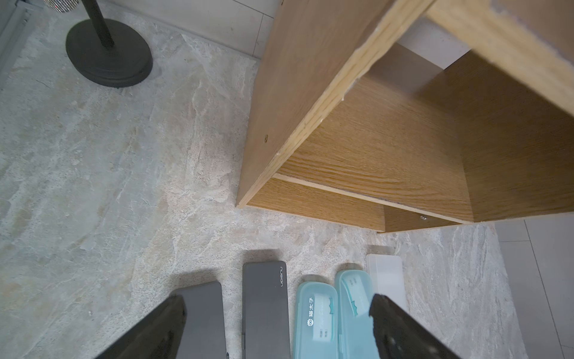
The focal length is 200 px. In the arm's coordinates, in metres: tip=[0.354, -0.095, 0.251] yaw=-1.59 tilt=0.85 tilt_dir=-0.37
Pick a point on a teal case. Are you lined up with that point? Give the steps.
Teal case: pixel (315, 316)
Where the gripper would land if lowered straight down: (222, 271)
Error right in the image ≈ 0.149 m
Error up in the image ≈ -0.065 m
Image right, in the arm's axes = (cos(yaw), sin(yaw)) = (cos(-1.59), sin(-1.59)) = (-0.019, -1.000)
Image up, in the arm's axes = (-sin(yaw), cos(yaw)) = (1.000, -0.019)
Move = error right × image right + error up × image up = 0.149 × (-0.019, -1.000) + (-0.065) × (1.000, -0.019) = (-0.068, -0.148) m
Target = tip + move = (0.354, -0.095) + (-0.068, -0.148) = (0.286, -0.243) m
Distance to move = √((-0.068)² + (-0.148)²) = 0.163 m
Lined up (within 0.02 m)? 0.163 ≥ 0.02, so no
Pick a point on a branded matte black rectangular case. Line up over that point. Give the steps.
Branded matte black rectangular case: pixel (266, 310)
Where the gripper would land if lowered straight down: (222, 271)
Error right in the image ≈ 0.063 m
Error up in the image ≈ -0.050 m
Image right, in the arm's axes = (cos(yaw), sin(yaw)) = (cos(-1.59), sin(-1.59)) = (-0.019, -1.000)
Image up, in the arm's axes = (-sin(yaw), cos(yaw)) = (1.000, -0.019)
Move = error right × image right + error up × image up = 0.063 × (-0.019, -1.000) + (-0.050) × (1.000, -0.019) = (-0.051, -0.062) m
Target = tip + move = (0.354, -0.095) + (-0.051, -0.062) = (0.303, -0.157) m
Distance to move = √((-0.051)² + (-0.062)²) = 0.080 m
Lined up before moving (within 0.02 m)? 0.080 ≥ 0.02, so no
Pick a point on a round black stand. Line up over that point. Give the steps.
Round black stand: pixel (108, 51)
Where the gripper would land if lowered straight down: (222, 271)
Error right in the image ≈ -0.201 m
Error up in the image ≈ 0.307 m
Image right, in the arm's axes = (cos(yaw), sin(yaw)) = (cos(-1.59), sin(-1.59)) = (-0.019, -1.000)
Image up, in the arm's axes = (-sin(yaw), cos(yaw)) = (1.000, -0.019)
Move = error right × image right + error up × image up = -0.201 × (-0.019, -1.000) + 0.307 × (1.000, -0.019) = (0.311, 0.195) m
Target = tip + move = (0.354, -0.095) + (0.311, 0.195) = (0.665, 0.100) m
Distance to move = √(0.311² + 0.195²) = 0.367 m
Lined up before moving (within 0.02 m)? 0.367 ≥ 0.02, so no
